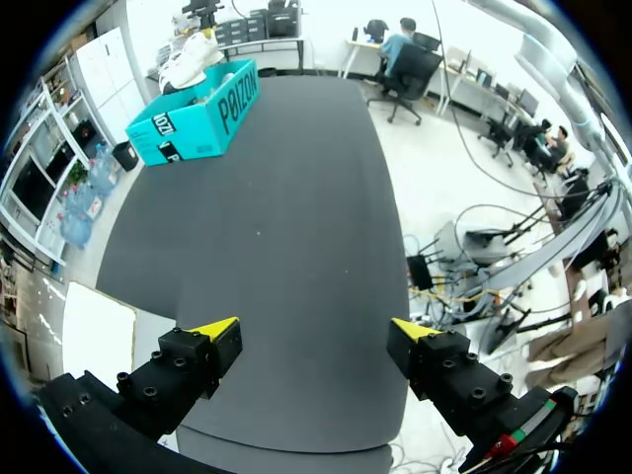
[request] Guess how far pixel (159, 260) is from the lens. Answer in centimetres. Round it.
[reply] Approx. 33 centimetres.
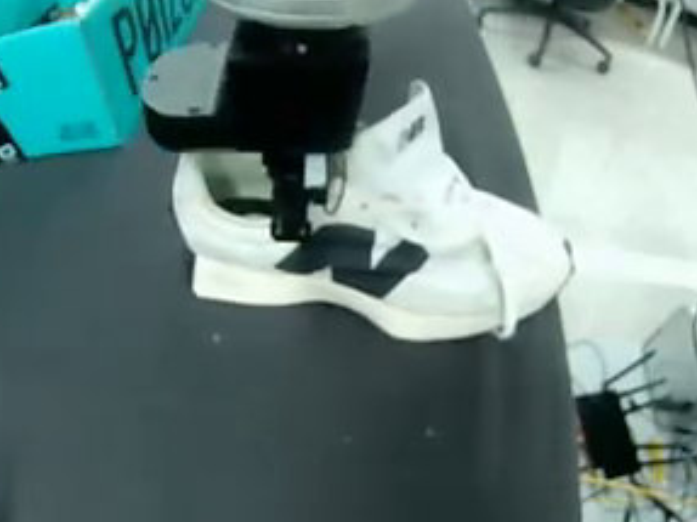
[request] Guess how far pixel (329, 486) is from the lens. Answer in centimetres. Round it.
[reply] Approx. 30 centimetres.
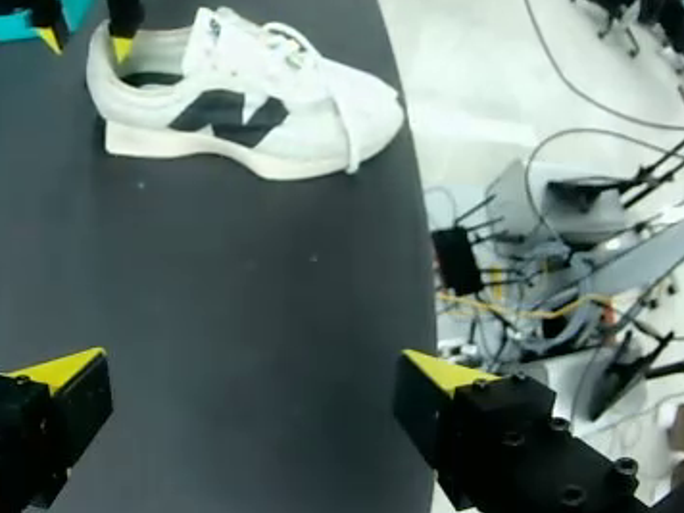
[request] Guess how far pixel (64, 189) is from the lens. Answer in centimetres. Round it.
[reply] Approx. 31 centimetres.
